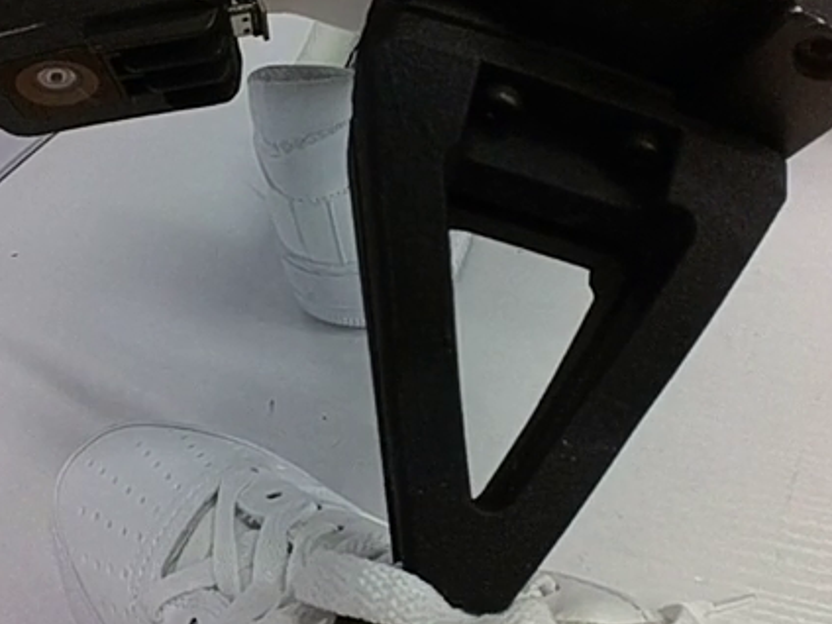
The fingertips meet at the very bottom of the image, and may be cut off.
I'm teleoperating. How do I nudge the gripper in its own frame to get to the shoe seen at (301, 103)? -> Left by 3.3 cm, then up by 4.6 cm, then forward by 16.1 cm
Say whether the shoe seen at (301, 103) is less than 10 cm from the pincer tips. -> No
